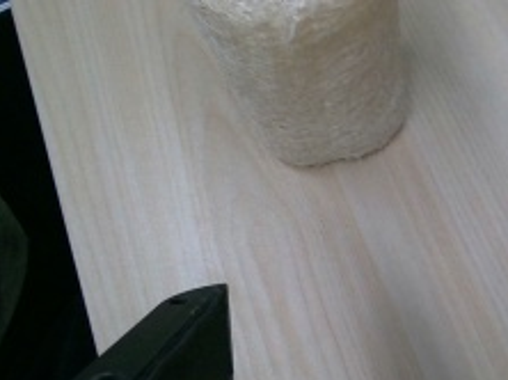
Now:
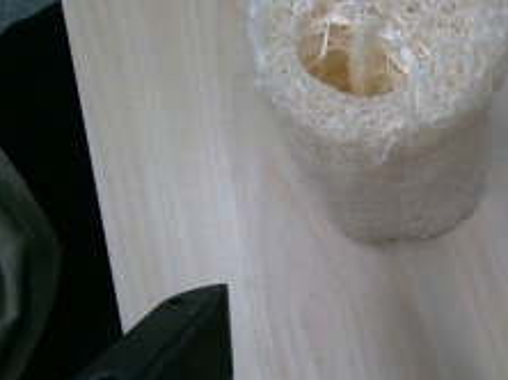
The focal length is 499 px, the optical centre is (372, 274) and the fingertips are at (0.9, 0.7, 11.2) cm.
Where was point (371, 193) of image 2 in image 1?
[295, 97]
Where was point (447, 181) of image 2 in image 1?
[366, 88]
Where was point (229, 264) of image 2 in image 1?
[178, 201]
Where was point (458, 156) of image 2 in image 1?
[371, 56]
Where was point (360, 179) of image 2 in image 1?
[280, 76]
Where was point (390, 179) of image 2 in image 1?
[308, 77]
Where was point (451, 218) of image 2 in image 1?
[380, 136]
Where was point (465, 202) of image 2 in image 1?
[392, 119]
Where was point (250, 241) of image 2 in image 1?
[196, 179]
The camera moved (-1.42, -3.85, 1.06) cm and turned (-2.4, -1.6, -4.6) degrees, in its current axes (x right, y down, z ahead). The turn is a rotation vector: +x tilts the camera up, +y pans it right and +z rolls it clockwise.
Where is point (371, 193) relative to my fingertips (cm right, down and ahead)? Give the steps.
Match in image 1: (295, 97)
Lens distortion: small
With the camera's turn undone = (295, 97) rotated by (2.4, 1.6, 4.6) degrees = (324, 69)
Disparity in y = 69 - 193 = -124 px
Pixels from centre = 69 - 274 = -205 px
Depth = (focal length × move down - pixels from centre × move ahead) / disparity = (499 × (-3.85) - (-205) × 1.06) / (-124) = (-1921.15 - (-217.3)) / (-124) = -1703.85 / (-124) = 13.7 cm
Right of the camera = (x - centre x) × depth / focal length = (371 - 372) × 13.7 / 499 = 0.0 cm
Down from the camera = (y - centre y) × depth / focal length = (193 - 274) × 13.7 / 499 = -2.2 cm
From the fingertips = (right, down, depth) - fingertips = (0.0, -2.2, 13.7) - (0.9, 0.7, 11.2) = (-0.9, -2.9, 2.5) cm
Between the fingers? no
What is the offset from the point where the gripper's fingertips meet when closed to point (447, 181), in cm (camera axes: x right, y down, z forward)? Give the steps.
Match in image 1: (366, 88)
Lens distortion: small
With the camera's turn undone = (366, 88) rotated by (2.4, 1.6, 4.6) degrees = (396, 64)
Disparity in y = 64 - 181 = -117 px
Pixels from centre = 64 - 274 = -210 px
Depth = (focal length × move down - pixels from centre × move ahead) / disparity = (499 × (-3.85) - (-210) × 1.06) / (-117) = (-1921.15 - (-222.6)) / (-117) = -1698.55 / (-117) = 14.5 cm
Right of the camera = (x - centre x) × depth / focal length = (447 - 372) × 14.5 / 499 = 2.2 cm
Down from the camera = (y - centre y) × depth / focal length = (181 - 274) × 14.5 / 499 = -2.7 cm
From the fingertips = (right, down, depth) - fingertips = (2.2, -2.7, 14.5) - (0.9, 0.7, 11.2) = (1.3, -3.4, 3.3) cm
Between the fingers? no
